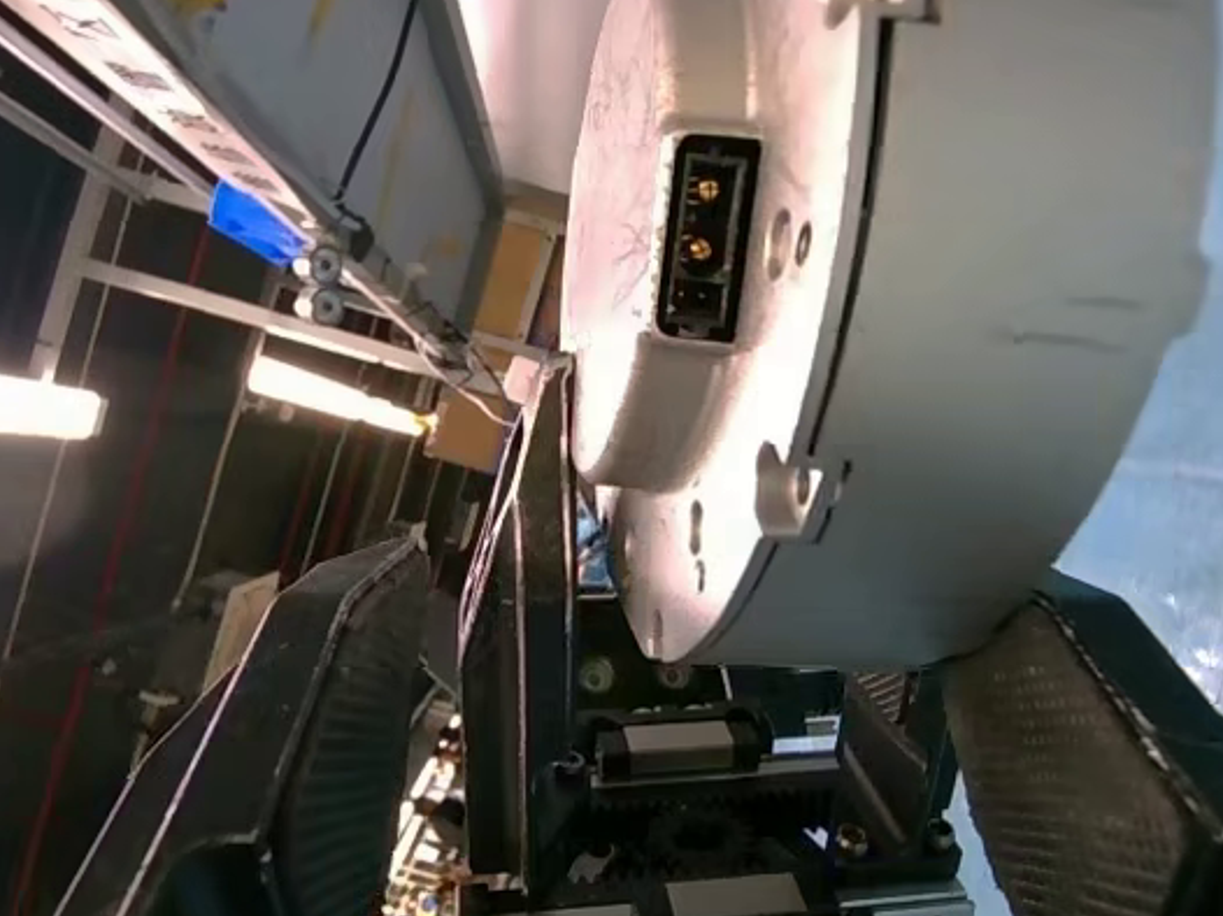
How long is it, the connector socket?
Looks like 0.016 meters.

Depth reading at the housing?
Depth: 0.062 meters.

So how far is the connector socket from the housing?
They're about 0.025 meters apart.

